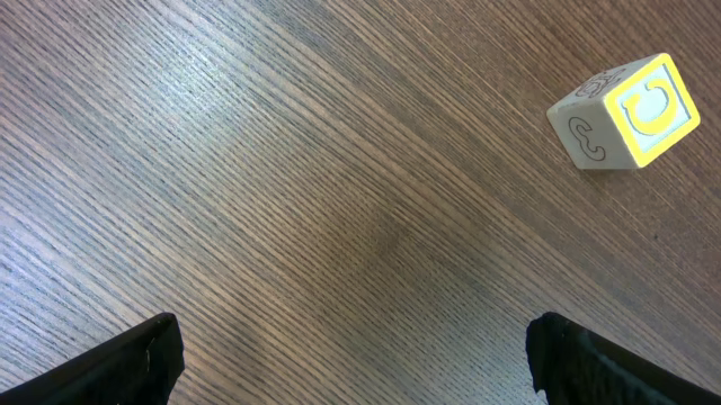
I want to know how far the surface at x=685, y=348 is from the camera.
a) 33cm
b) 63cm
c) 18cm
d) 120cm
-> c
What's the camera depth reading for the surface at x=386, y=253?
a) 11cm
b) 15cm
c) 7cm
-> b
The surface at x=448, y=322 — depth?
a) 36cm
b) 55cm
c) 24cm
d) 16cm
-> d
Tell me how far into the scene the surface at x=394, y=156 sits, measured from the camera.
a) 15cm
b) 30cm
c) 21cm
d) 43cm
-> a
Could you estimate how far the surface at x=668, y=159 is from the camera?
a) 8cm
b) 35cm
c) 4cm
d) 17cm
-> d
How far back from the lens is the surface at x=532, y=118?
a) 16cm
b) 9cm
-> a
